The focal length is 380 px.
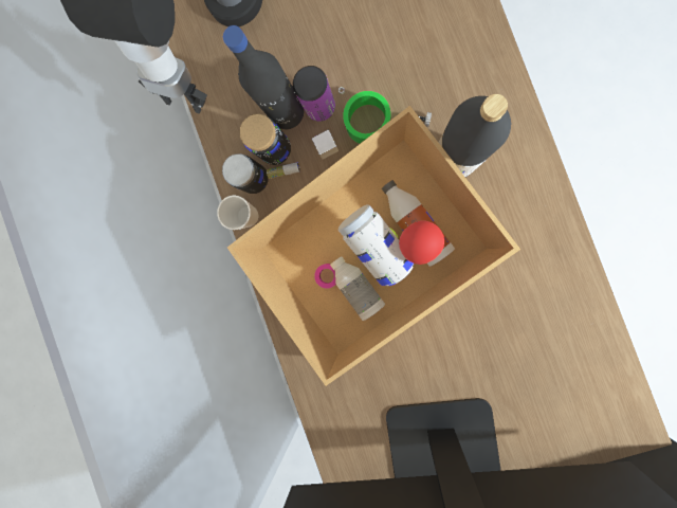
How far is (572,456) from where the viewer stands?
77.6 centimetres

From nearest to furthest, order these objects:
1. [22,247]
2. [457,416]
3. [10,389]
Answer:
[22,247]
[457,416]
[10,389]

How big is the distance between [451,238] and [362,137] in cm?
27.8

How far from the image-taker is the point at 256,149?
719mm

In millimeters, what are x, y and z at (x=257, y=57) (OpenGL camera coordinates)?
(-127, 307, -595)

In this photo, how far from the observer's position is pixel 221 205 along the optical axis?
2.552ft

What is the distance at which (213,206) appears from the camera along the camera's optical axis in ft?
5.14

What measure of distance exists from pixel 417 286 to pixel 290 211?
31.1 cm

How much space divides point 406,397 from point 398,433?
0.08m

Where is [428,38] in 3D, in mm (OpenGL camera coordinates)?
(190, 452, -799)

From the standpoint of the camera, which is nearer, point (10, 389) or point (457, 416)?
point (457, 416)

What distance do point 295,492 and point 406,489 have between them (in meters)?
0.20

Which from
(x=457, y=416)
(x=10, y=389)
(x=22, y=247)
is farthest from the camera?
(x=10, y=389)

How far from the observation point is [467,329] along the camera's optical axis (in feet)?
2.62

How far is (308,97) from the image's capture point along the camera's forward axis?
2.322 feet

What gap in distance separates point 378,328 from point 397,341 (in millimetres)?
64

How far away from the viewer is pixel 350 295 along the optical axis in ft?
2.51

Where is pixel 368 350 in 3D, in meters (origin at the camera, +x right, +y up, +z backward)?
(0.052, -0.166, -0.652)

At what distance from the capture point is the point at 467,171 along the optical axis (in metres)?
0.69

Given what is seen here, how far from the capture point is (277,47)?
2.749 feet

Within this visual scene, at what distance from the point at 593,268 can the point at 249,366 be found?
1.09 meters

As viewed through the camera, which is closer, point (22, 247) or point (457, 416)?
point (22, 247)

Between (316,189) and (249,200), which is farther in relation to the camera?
(249,200)
